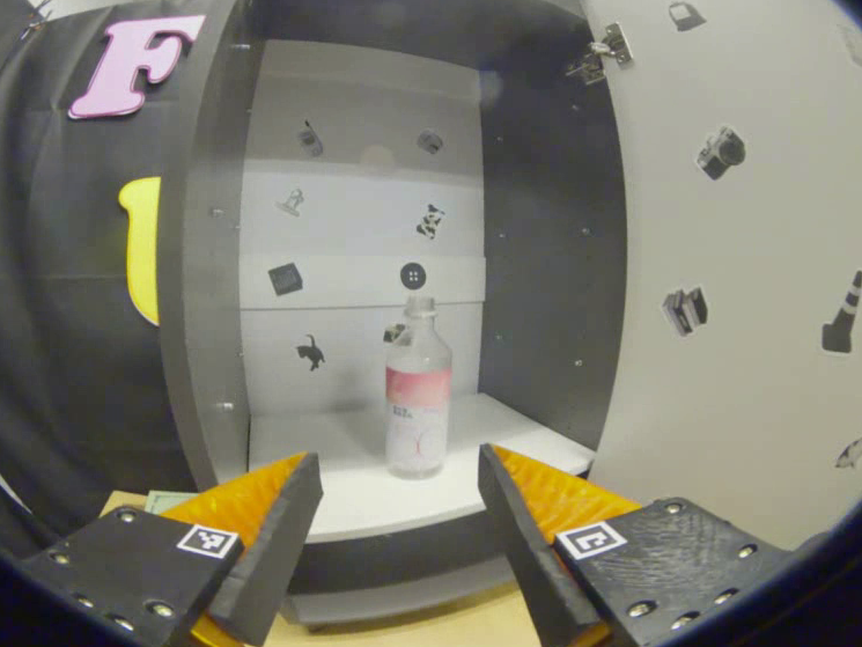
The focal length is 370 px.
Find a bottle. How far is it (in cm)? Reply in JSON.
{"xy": [418, 389], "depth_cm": 31.2}
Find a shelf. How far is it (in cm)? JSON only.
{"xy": [355, 479], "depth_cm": 32.7}
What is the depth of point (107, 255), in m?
0.537
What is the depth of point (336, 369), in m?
0.517
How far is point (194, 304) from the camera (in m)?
0.197
